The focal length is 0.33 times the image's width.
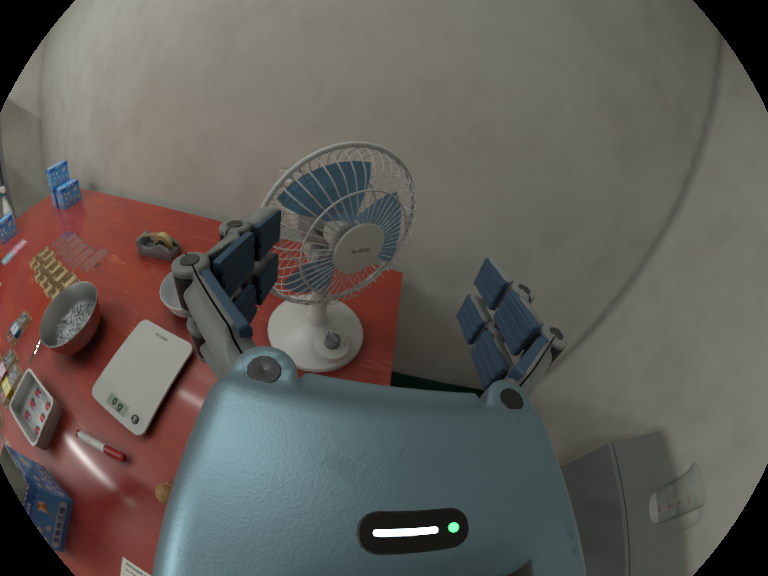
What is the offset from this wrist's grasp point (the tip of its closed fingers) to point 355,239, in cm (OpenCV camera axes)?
(-3.3, -4.9, 16.7)

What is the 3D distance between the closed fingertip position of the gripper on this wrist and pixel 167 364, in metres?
0.474

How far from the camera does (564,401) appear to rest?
93.3cm

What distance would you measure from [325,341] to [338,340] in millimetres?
28

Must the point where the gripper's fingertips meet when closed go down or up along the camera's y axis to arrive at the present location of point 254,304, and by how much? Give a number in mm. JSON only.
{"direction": "down", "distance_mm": 20}

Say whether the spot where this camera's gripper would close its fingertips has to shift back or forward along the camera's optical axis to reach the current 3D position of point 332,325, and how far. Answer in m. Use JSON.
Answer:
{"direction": "forward", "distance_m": 0.372}

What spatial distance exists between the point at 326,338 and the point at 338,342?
0.084 ft

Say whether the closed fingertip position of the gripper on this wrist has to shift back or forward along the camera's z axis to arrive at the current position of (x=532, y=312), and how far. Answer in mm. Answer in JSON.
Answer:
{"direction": "back", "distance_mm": 45}

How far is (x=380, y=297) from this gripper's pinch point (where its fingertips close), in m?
0.538

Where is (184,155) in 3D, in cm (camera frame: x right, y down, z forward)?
(-73.9, -49.1, 64.7)

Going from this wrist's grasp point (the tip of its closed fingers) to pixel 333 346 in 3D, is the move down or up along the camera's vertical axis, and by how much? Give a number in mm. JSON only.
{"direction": "down", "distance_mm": 123}

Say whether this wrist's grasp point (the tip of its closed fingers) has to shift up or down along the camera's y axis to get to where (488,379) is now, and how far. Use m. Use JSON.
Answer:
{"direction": "down", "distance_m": 0.059}

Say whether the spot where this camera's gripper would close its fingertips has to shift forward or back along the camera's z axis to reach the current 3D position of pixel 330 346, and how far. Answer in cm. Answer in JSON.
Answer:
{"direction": "forward", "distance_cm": 31.8}

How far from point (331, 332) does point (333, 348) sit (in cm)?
3.1

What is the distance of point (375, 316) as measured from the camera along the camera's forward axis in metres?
0.626

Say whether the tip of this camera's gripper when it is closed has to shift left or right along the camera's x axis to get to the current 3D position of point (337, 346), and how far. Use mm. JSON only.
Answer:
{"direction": "left", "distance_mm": 86}

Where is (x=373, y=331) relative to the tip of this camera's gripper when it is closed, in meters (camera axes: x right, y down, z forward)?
(-0.021, 0.113, 0.438)

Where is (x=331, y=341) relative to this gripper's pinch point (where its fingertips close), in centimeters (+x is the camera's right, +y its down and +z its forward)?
(-9.7, 11.4, 32.1)

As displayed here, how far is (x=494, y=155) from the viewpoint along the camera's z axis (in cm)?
58.8

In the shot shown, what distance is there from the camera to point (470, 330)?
0.146m
